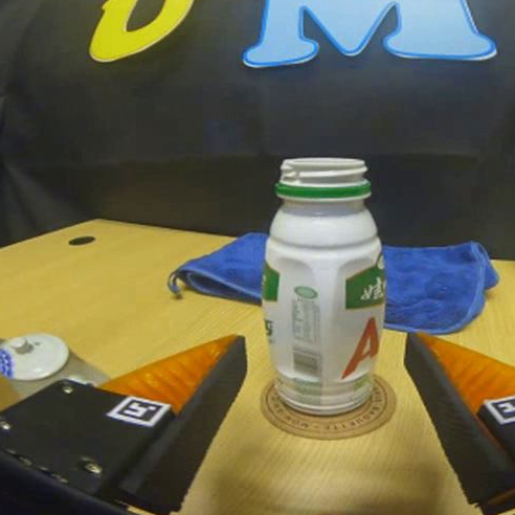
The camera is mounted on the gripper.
depth reading for the blue towel seen at (441, 277) - 330 mm
the white plastic bottle seen at (325, 272) breadth - 55 mm
shallower of the white plastic bottle seen at (325, 272) and the round cork coaster seen at (319, 427) - the white plastic bottle
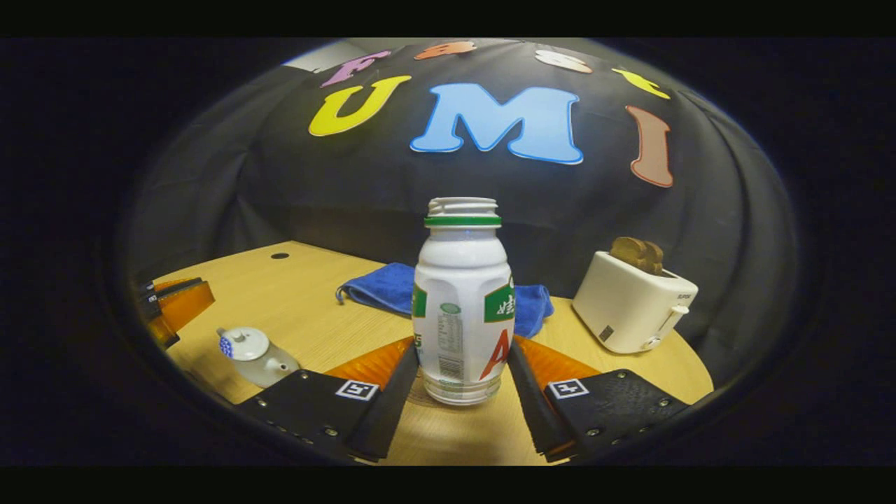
depth reading for the blue towel seen at (381, 289) - 347 mm
